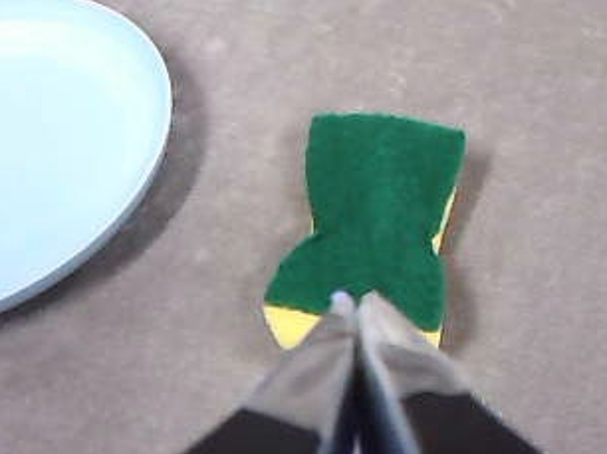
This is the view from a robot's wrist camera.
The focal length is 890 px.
The distance from the camera to point column 518, row 12 comes out to 45.6 cm.
Measured in 3D, the distance from the sponge near column 373, row 203 to point column 181, row 169 is 11.1 cm.
Of the two, point column 179, row 193 and point column 502, row 389, the farther is point column 179, row 193.
Comparing the sponge near column 373, row 203 and point column 227, row 433, the more distant object is the sponge near column 373, row 203.
